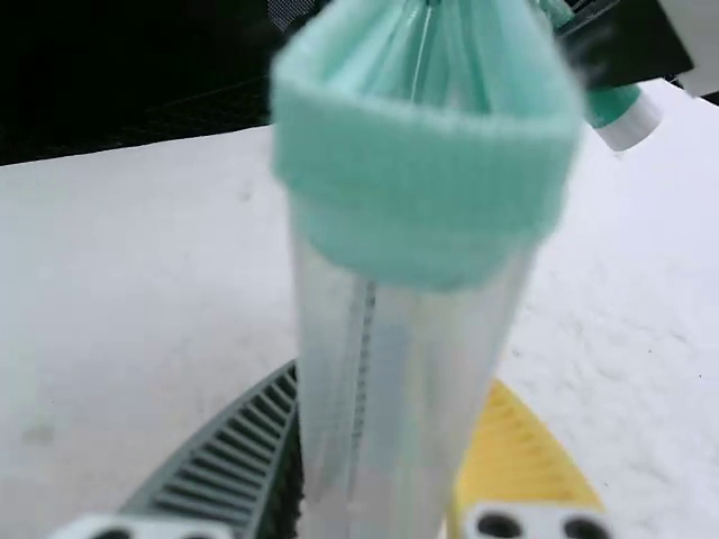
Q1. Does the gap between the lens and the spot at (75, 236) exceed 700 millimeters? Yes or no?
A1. no

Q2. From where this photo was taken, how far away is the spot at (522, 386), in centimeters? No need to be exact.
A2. About 29 centimeters.

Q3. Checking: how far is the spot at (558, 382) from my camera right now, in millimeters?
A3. Around 291 millimeters.

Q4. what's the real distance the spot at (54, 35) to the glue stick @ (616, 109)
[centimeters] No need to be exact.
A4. I get 61 centimeters.

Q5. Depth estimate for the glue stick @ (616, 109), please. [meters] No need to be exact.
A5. About 0.16 meters.

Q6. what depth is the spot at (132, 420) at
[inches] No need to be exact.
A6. Somewhere near 10 inches.

